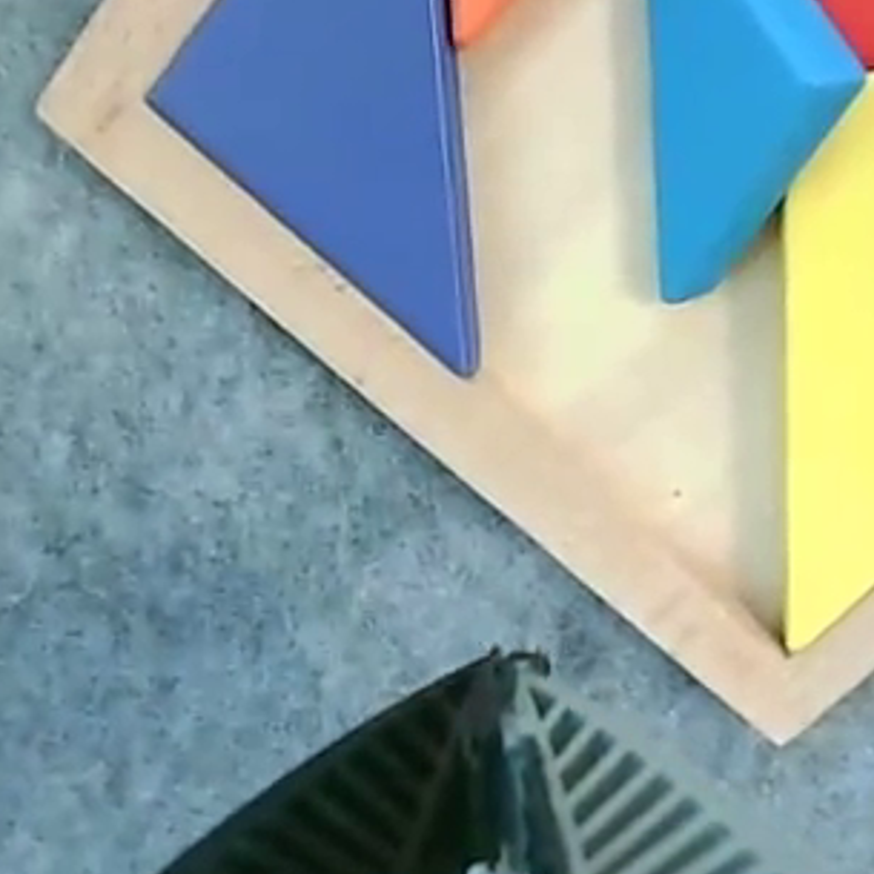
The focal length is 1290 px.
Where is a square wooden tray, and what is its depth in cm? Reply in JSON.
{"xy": [620, 416], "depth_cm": 16.2}
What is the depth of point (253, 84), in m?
0.145
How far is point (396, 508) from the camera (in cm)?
17.1
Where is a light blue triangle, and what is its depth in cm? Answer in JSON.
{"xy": [755, 75], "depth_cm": 13.0}
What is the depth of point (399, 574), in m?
0.175
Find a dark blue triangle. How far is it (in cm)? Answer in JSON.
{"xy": [313, 81], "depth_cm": 14.4}
